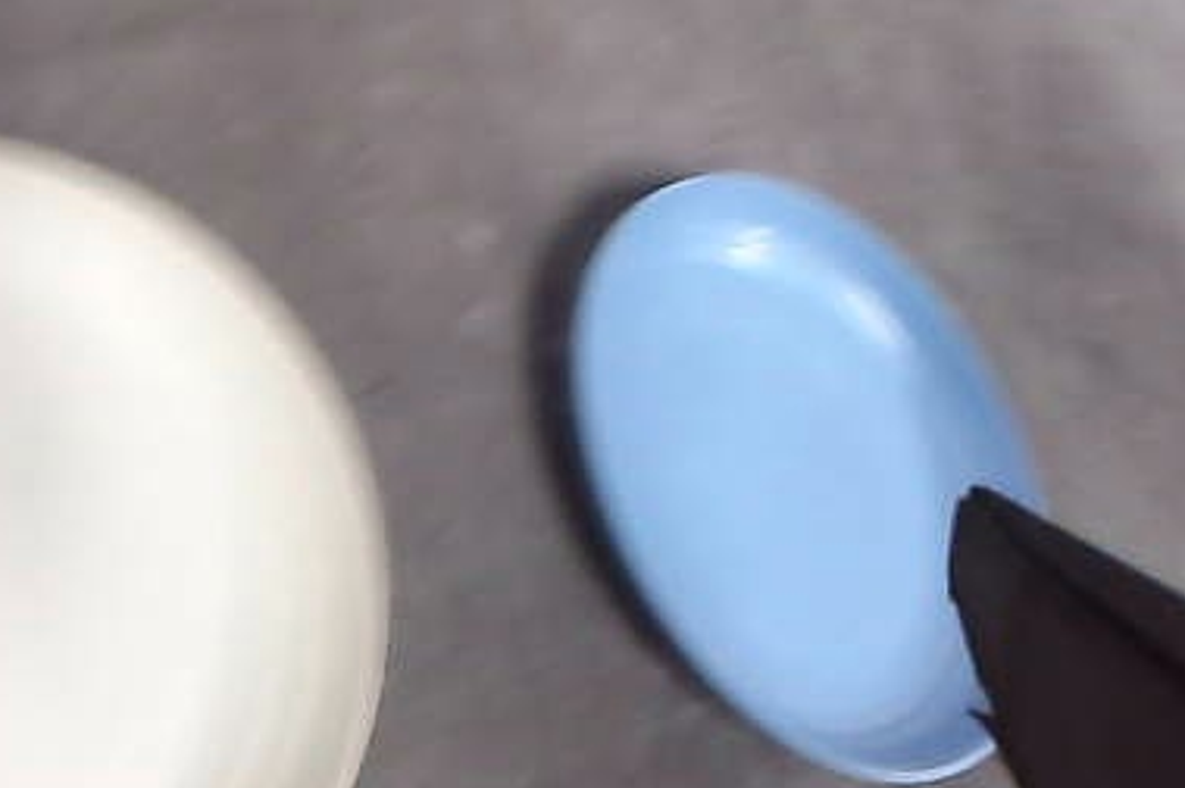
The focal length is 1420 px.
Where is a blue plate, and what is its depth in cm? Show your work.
Pixel: (786, 461)
Endpoints: (645, 199), (974, 767)
Apparent size = √((974 − 645)² + (767 − 199)²) = 656 px
True size ≈ 19.8 cm
Depth = focal length × true size ÷ apparent size = 1420 × 19.8 ÷ 656 = 42.9 cm
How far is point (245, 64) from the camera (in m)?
0.440
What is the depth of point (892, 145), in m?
0.613
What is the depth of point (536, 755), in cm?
38.2
